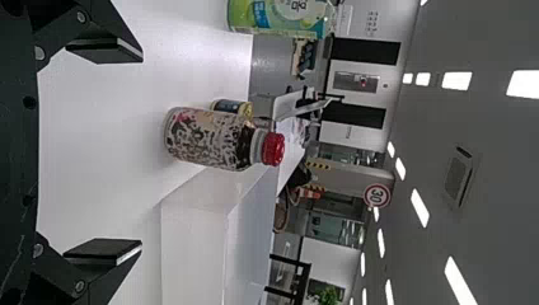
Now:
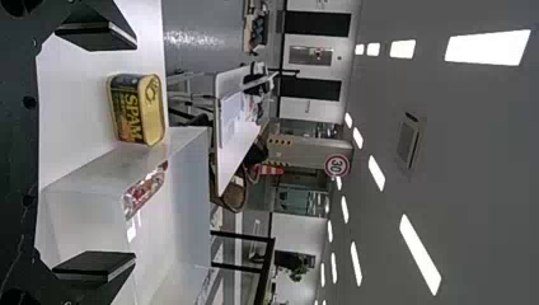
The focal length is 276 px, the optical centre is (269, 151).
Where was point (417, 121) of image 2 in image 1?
[471, 157]
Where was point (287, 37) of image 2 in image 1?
[333, 63]
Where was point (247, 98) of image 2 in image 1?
[297, 121]
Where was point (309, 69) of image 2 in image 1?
[353, 95]
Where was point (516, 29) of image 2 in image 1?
out of view
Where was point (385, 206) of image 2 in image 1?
[428, 245]
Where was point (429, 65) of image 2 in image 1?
[486, 99]
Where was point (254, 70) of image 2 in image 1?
[306, 95]
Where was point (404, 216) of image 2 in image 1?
[451, 260]
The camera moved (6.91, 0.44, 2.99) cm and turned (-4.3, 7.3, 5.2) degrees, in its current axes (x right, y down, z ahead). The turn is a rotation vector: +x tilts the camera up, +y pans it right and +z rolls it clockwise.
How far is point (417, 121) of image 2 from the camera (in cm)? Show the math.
Match in image 1: (471, 157)
Lens distortion: small
With the camera's turn undone = (471, 157) rotated by (4.3, -7.3, -5.2) degrees = (421, 121)
Parallax in x = 421 − 417 = 4 px, too small to triangulate
Estimated depth ≈ 405.3 cm
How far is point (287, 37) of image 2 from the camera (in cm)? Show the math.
Match in image 1: (333, 63)
Lens distortion: small
With the camera's turn undone = (333, 63) rotated by (4.3, -7.3, -5.2) degrees = (289, 38)
Parallax in x = 289 − 287 = 2 px, too small to triangulate
Estimated depth ≈ 874.8 cm
